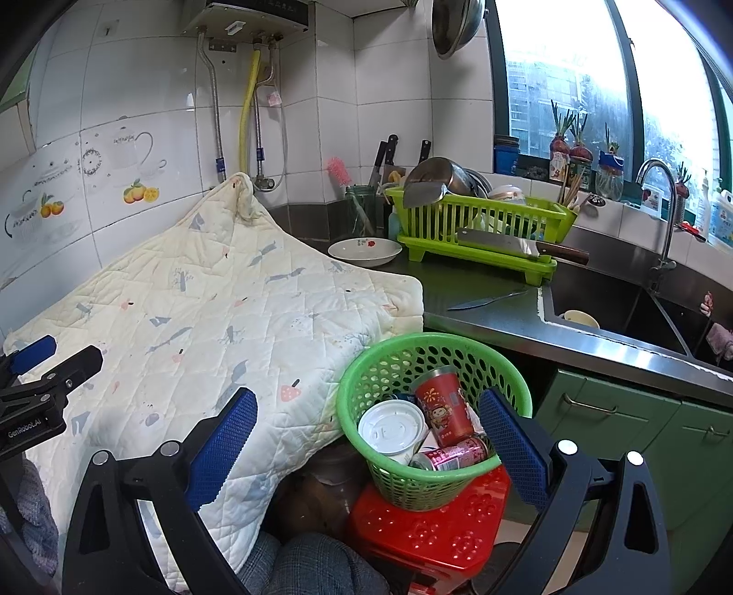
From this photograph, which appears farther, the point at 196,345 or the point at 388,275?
the point at 388,275

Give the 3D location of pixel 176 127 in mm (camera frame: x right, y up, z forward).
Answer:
(-474, 461, 474)

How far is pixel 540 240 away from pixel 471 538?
0.60 meters

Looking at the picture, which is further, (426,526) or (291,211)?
(291,211)

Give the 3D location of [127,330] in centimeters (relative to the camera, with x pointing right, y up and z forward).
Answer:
(-47.9, -3.8, 41.7)

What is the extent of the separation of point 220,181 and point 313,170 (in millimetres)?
294

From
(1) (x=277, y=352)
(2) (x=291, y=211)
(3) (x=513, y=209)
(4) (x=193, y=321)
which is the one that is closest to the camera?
(1) (x=277, y=352)

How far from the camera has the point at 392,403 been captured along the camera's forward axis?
412 millimetres

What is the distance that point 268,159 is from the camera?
29.63 inches

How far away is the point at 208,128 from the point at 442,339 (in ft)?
2.55

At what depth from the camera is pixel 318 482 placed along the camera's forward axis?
0.73 metres

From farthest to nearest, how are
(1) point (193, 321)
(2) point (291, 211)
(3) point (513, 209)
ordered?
(2) point (291, 211)
(3) point (513, 209)
(1) point (193, 321)

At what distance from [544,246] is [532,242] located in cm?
2.6

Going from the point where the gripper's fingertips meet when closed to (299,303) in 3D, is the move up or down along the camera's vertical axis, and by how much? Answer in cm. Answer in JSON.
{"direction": "up", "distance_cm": 5.1}

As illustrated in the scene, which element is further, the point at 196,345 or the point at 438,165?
the point at 438,165

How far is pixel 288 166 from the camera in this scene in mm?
818

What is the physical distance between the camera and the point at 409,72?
26.61 inches

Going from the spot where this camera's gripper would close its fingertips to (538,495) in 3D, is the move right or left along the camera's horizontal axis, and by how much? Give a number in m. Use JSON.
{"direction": "right", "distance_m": 0.048}

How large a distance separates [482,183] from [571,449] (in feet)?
2.57

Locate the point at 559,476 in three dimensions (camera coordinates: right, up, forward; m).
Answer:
(0.055, -0.046, 0.055)

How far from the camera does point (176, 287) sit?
20.30 inches

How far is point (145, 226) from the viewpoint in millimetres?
500

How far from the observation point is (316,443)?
353mm

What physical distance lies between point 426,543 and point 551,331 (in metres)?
0.43

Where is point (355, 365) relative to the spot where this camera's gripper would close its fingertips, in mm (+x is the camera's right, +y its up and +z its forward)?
(-16, -43, 280)

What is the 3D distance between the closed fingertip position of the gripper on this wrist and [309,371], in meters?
0.24

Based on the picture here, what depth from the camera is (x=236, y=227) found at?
2.058 feet
